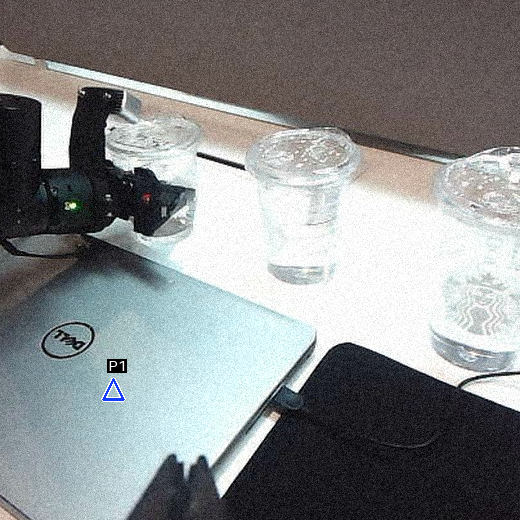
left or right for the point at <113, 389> Left.
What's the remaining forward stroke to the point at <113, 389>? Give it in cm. About 24.1 cm.
